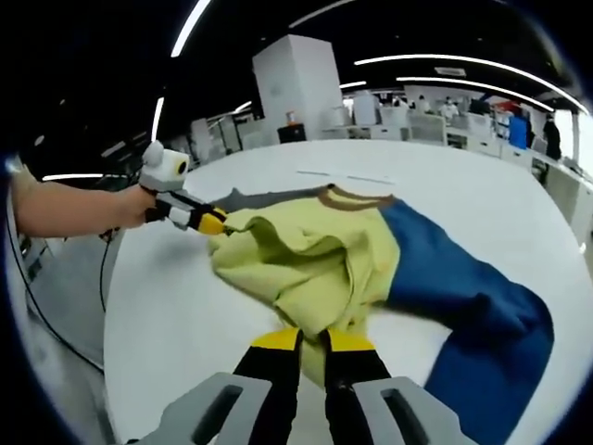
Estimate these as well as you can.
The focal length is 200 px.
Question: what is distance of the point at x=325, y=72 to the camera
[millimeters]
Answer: ~2379 mm.

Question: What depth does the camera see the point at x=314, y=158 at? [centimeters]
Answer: ~64.7 cm.

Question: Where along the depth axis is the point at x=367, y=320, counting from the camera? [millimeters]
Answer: ~139 mm.

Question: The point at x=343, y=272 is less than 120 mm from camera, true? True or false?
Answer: False.

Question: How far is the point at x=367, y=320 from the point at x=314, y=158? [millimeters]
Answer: ~612 mm.

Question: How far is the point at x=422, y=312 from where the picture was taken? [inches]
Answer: ~5.1 in.

